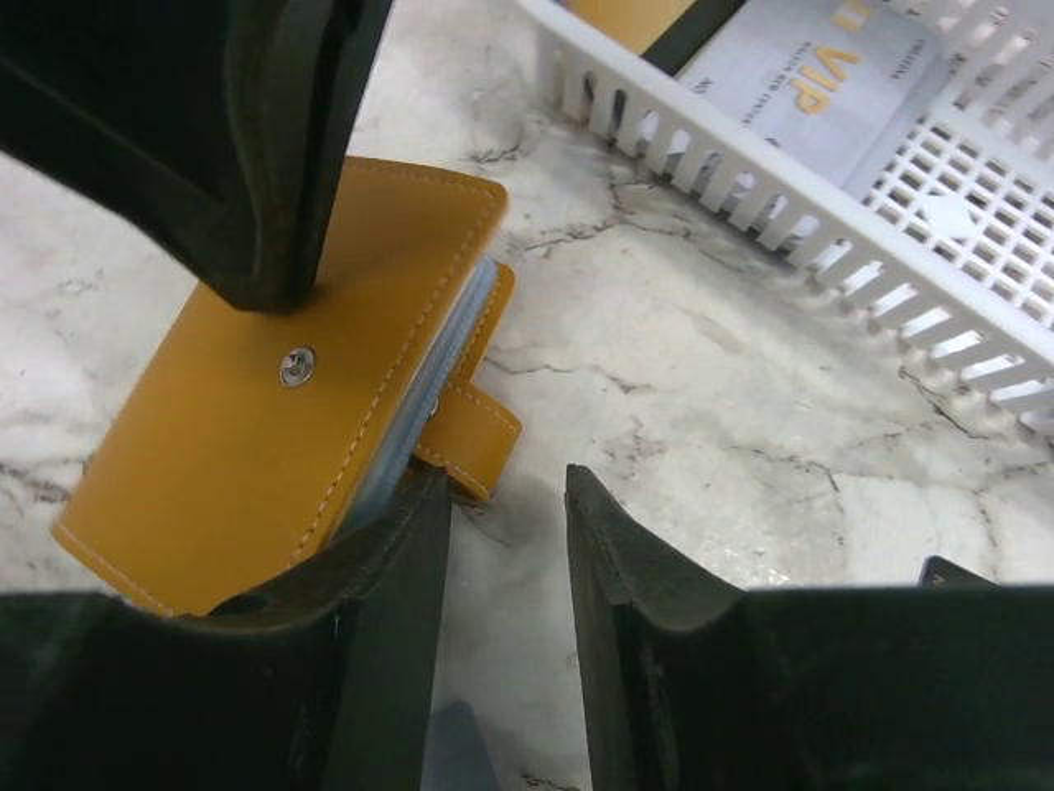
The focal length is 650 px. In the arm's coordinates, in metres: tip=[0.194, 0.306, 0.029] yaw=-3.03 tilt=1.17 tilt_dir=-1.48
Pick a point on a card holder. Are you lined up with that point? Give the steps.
Card holder: at (228, 470)
Spot straight below the gripper: (505, 495)
Error right in the picture ≈ -0.054 m
Error up in the picture ≈ 0.000 m
Picture right, in the arm's axes = (cos(yaw), sin(yaw)) = (cos(-3.03), sin(-3.03)) = (-0.994, -0.111)
Picture up, in the arm's axes = (-sin(yaw), cos(yaw)) = (0.111, -0.994)
Move = error right · picture right + error up · picture up = -0.054 · (-0.994, -0.111) + 0.000 · (0.111, -0.994) = (0.054, 0.006) m
New position = tip + move = (0.194, 0.306) + (0.054, 0.006) = (0.248, 0.312) m
Length of the move = √(0.054² + 0.006²) = 0.054 m
Lined up (within 0.02 m)? 0.054 ≥ 0.02, so no
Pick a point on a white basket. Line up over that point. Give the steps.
White basket: at (967, 304)
Spot straight below the gripper: (505, 495)
Error right in the picture ≈ 0.099 m
Error up in the picture ≈ 0.034 m
Picture right, in the arm's axes = (cos(yaw), sin(yaw)) = (cos(-3.03), sin(-3.03)) = (-0.994, -0.111)
Picture up, in the arm's axes = (-sin(yaw), cos(yaw)) = (0.111, -0.994)
Move = error right · picture right + error up · picture up = 0.099 · (-0.994, -0.111) + 0.034 · (0.111, -0.994) = (-0.095, -0.045) m
New position = tip + move = (0.194, 0.306) + (-0.095, -0.045) = (0.099, 0.261) m
Length of the move = √((-0.095)² + (-0.045)²) = 0.105 m
Lined up before moving (within 0.02 m)? 0.105 ≥ 0.02, so no
